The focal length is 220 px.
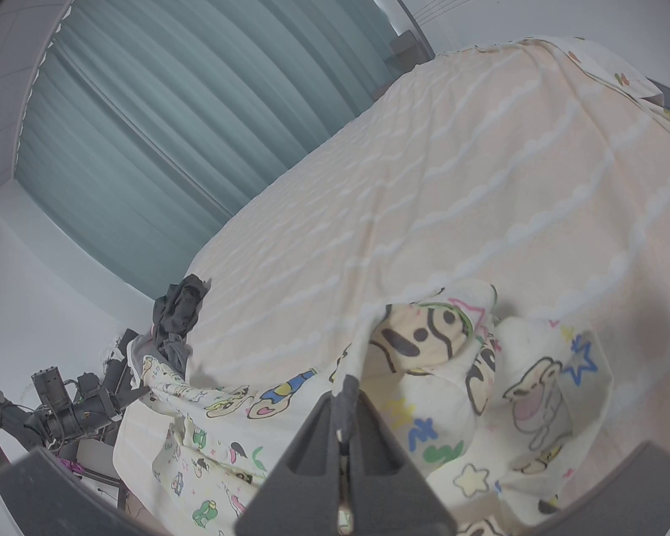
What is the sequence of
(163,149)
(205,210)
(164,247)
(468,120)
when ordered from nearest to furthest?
(468,120) → (163,149) → (205,210) → (164,247)

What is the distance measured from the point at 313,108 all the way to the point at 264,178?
23.23 inches

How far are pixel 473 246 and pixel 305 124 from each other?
1.476m

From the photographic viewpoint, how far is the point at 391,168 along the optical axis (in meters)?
0.373

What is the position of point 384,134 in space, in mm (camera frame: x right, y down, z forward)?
(121, -329, 486)

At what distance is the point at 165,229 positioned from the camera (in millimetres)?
1625

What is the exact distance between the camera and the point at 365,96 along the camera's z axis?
4.035ft

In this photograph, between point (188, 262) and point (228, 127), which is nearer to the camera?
point (228, 127)

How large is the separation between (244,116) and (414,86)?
48.48 inches

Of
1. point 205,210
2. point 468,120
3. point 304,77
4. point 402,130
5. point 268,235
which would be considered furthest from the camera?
point 205,210

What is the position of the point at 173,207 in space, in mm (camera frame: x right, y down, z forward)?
(-1316, -499, 1516)

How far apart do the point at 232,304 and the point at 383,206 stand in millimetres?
385

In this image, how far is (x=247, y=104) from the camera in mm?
1157

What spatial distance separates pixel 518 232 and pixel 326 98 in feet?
4.886

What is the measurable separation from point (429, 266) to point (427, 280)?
0.016 metres

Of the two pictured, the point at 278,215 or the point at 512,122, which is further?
the point at 278,215

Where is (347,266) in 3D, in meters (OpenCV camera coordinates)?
(0.016, -0.002, 0.289)

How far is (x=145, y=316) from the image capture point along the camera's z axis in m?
2.012

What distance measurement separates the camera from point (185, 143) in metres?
1.233

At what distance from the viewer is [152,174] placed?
4.280 feet

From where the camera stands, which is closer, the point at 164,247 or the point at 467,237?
the point at 467,237

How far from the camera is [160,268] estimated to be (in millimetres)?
1870

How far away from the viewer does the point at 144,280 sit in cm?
194.0
